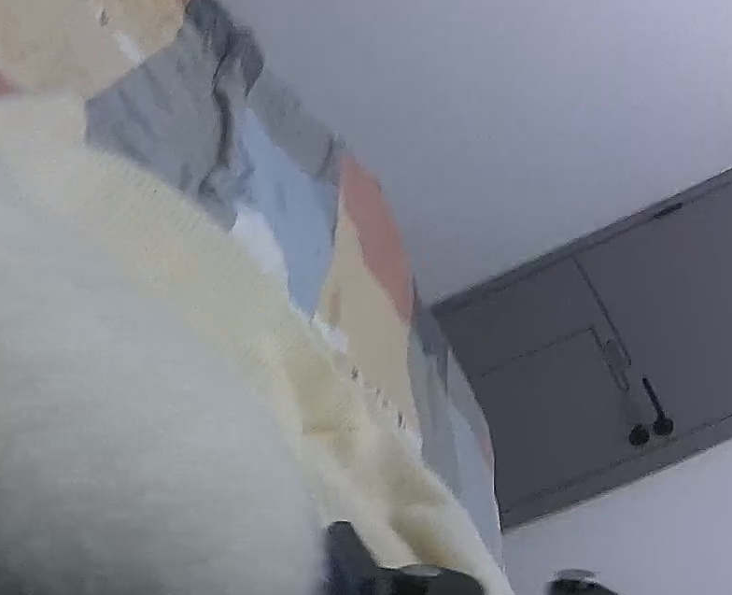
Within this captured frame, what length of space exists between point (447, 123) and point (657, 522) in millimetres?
1275

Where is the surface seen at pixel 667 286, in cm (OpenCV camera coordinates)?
(92.3, -5.5, 199.8)

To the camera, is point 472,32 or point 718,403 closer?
point 718,403

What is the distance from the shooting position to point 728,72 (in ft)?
6.638

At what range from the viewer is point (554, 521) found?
5.215 ft

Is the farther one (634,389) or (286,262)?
(634,389)

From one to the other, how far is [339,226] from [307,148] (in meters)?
0.135

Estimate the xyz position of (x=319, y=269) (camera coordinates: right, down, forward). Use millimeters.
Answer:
(-49, -30, 755)

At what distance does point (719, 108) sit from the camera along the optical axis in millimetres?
2095

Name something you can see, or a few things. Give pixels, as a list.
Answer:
- cream knit (337,370)

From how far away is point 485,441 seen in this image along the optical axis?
125.5 centimetres

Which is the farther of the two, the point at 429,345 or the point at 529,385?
the point at 529,385

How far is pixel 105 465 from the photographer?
81 millimetres

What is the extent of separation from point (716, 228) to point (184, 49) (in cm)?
190.6

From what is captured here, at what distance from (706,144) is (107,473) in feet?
8.128

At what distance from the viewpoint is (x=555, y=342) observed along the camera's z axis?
6.762 ft

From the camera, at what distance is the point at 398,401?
842 millimetres

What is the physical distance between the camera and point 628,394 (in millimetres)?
1769
